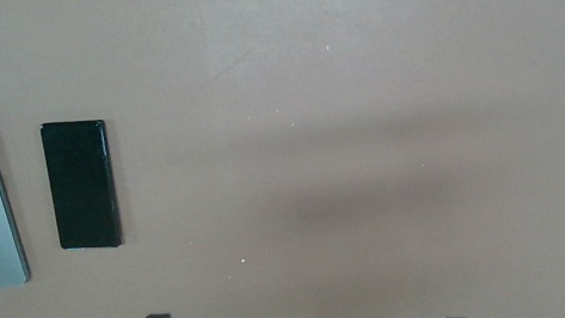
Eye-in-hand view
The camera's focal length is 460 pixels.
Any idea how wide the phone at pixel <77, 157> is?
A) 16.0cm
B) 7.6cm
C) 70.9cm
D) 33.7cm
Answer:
B)
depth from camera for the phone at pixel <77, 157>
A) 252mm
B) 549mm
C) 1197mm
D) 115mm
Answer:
B)
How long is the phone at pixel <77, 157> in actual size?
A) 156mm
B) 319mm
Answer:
A)
